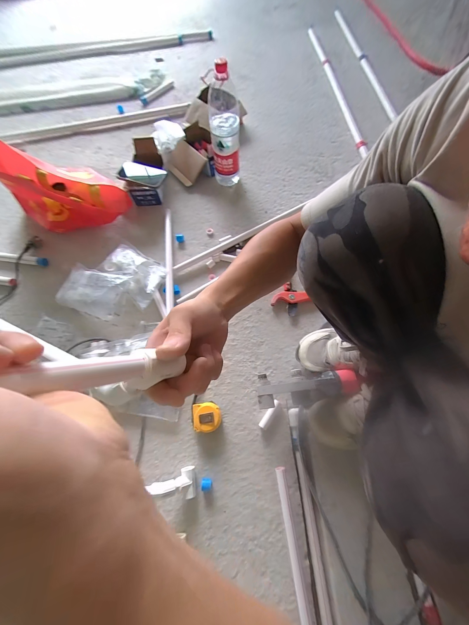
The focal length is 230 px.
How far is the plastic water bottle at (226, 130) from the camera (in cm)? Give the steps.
Edge pixels: (219, 58), (230, 186)
Actual size ≈ 40.0 cm
Size in the image = √((230 − 219)² + (186 − 58)²) = 128 px
Depth = focal length × actual size / size in the image = 230 × 40.0 / 128 = 71.9 cm
